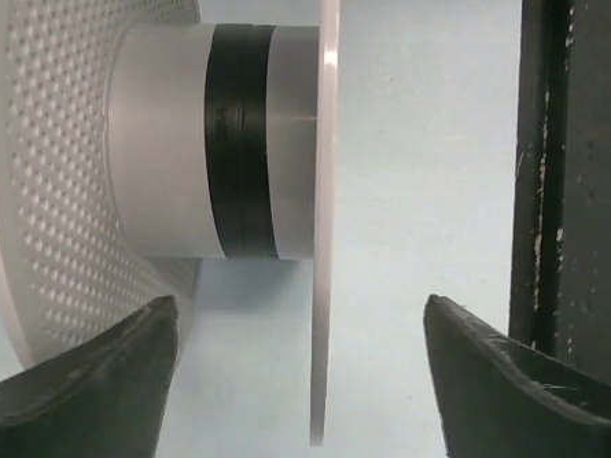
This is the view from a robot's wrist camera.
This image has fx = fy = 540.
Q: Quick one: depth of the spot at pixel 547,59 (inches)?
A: 11.5in.
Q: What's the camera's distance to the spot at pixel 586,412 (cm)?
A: 7.2cm.
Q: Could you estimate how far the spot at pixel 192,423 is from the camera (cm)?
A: 29.6cm.
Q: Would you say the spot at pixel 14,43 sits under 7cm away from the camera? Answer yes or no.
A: No.
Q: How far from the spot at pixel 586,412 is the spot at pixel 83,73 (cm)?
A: 13.5cm.
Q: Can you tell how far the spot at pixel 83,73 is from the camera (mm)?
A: 140mm.
